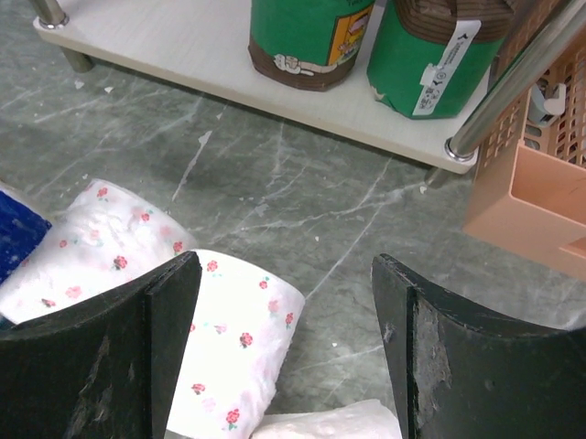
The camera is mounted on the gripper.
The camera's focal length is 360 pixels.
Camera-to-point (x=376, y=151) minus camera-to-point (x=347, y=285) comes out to 0.07 metres.
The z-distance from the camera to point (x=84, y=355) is 0.07 metres.
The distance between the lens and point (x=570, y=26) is 0.23 metres.
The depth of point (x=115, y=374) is 0.08 metres.
